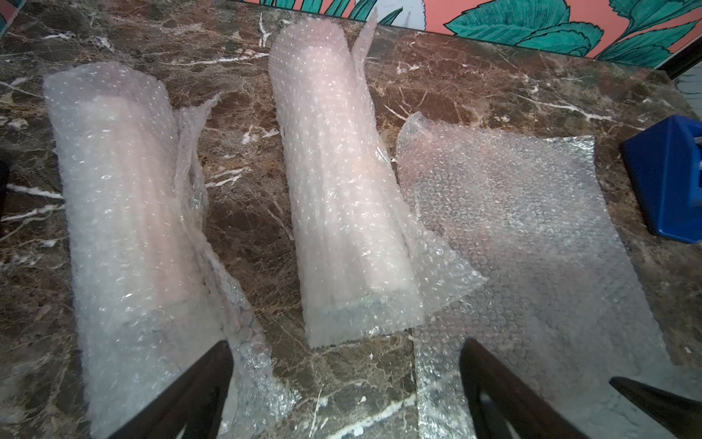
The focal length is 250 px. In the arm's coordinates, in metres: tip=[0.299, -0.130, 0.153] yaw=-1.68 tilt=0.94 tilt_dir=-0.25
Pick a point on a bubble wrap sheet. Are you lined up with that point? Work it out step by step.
Bubble wrap sheet: at (381, 273)
Spot straight below the gripper: (323, 348)
Offset right in the picture ~ 0.036 m
Offset up in the picture ~ 0.043 m
Picture right, in the arm's axes = (cos(yaw), sin(yaw)) = (cos(-1.68), sin(-1.68)) = (-0.109, -0.994)
Picture up, in the arm's axes = (-sin(yaw), cos(yaw)) = (0.994, -0.109)
Move = offset right * picture right + offset up * picture up = 0.036 * (-0.109, -0.994) + 0.043 * (0.994, -0.109) = (0.039, -0.040) m
Target = tip + move = (0.299, -0.130) + (0.039, -0.040) = (0.338, -0.170) m
Length of the move = sqrt(0.039**2 + (-0.040)**2) = 0.056 m
Lined up (within 0.02 m)? 0.056 >= 0.02, so no
